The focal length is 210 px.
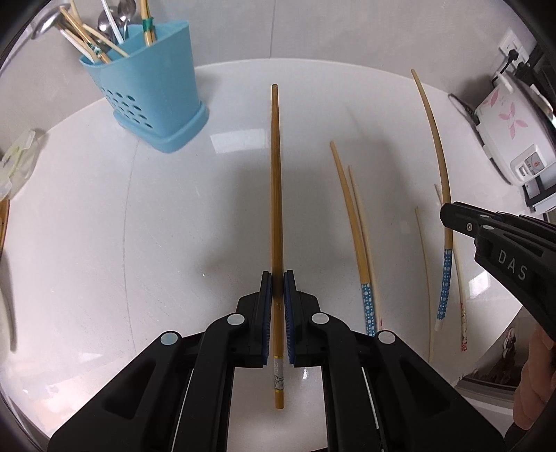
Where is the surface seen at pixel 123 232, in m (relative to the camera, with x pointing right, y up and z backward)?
(-0.164, -0.004, -0.188)

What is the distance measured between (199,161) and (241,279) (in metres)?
0.133

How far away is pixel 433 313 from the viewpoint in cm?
18.6

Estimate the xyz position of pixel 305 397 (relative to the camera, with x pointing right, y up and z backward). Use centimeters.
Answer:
(2.9, -16.2, -15.7)

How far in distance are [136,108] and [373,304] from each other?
0.306m

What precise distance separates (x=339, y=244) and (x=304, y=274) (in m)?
0.046

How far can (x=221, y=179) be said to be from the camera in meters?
0.212

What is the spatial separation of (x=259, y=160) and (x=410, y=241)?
7.55 inches

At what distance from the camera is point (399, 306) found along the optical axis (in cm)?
18.7

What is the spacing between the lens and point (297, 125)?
9.41 inches

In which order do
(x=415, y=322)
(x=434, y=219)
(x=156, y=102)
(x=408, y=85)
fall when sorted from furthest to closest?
(x=408, y=85) > (x=434, y=219) > (x=415, y=322) > (x=156, y=102)

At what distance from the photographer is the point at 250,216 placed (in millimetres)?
203

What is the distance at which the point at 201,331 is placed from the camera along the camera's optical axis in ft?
0.556

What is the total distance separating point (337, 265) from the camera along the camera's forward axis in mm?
196

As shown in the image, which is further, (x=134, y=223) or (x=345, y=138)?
(x=345, y=138)

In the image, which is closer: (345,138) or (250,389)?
(250,389)

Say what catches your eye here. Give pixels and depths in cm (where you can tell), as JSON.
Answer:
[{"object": "white table", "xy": [104, 243], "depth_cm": 18.2}, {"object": "dark brown chopstick", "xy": [276, 174]}]

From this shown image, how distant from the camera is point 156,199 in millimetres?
200
